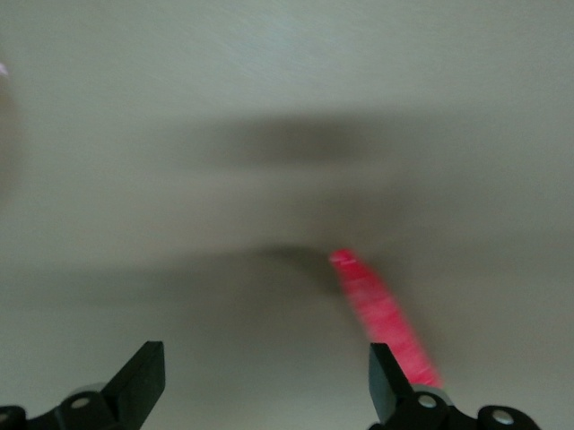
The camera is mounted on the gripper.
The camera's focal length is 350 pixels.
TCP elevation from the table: 9.1 centimetres
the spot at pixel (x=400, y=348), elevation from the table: 1.7 centimetres
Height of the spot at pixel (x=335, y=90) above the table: 0.0 centimetres
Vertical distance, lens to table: 22.4 centimetres
